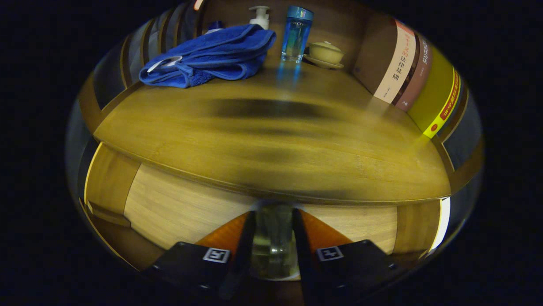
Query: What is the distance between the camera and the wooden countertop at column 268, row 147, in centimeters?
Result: 9.0 cm
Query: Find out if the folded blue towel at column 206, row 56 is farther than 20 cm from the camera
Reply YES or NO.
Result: NO
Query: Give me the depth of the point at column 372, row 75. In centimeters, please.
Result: 17.4 cm
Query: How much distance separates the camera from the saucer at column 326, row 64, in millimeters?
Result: 235 mm
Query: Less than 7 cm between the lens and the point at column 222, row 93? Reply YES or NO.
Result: NO
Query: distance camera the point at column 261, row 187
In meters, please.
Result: 0.075 m
